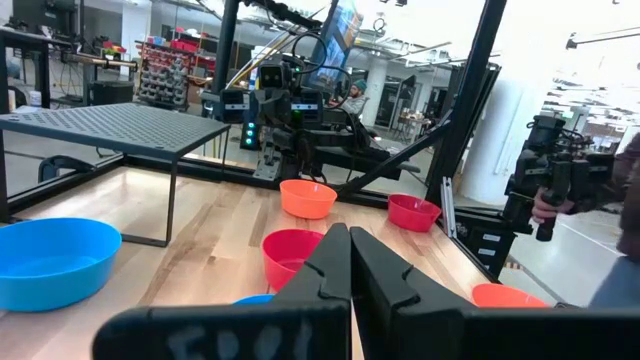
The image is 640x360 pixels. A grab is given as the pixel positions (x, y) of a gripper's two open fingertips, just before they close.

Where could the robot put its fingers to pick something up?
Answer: [[262, 287], [285, 281]]

